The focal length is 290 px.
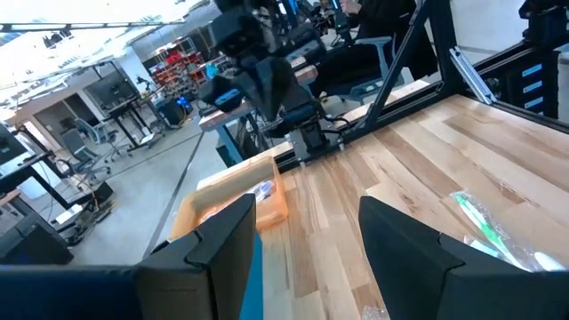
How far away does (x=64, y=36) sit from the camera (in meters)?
4.582

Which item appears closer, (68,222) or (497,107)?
(497,107)

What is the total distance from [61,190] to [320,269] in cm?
486.0

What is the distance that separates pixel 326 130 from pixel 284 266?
14.91 inches

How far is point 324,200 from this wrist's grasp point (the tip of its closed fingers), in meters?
0.481

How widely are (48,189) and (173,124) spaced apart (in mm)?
2455

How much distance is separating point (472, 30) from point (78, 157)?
5993 mm

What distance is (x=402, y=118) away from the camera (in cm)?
71.8

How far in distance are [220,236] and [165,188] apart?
380.8 centimetres

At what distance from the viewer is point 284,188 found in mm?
687

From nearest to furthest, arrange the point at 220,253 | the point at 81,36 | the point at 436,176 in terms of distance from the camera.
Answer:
1. the point at 220,253
2. the point at 436,176
3. the point at 81,36

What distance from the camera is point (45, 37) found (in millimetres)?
4500

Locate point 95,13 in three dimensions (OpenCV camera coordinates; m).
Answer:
(-3.084, -2.407, 4.601)

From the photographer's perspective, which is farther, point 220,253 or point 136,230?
point 136,230

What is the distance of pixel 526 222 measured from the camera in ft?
1.181

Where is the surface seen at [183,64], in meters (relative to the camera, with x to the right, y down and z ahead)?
(-1.919, -1.834, 5.356)

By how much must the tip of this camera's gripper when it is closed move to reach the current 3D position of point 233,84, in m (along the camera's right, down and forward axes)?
(-0.082, -0.127, 0.284)

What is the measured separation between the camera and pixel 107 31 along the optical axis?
478.9cm

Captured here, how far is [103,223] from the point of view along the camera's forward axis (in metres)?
3.517

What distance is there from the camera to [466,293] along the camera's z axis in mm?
53

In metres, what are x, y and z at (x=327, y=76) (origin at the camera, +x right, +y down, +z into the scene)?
(0.252, -0.527, 1.753)

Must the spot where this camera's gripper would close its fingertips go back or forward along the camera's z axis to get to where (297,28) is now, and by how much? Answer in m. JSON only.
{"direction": "forward", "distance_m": 0.253}

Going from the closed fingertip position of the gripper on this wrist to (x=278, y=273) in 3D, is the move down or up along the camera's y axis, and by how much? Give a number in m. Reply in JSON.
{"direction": "down", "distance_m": 0.164}

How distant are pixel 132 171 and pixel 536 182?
5428 millimetres

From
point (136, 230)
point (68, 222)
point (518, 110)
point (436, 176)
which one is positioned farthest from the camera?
point (68, 222)

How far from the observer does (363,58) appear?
176.1cm

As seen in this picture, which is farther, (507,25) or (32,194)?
(32,194)
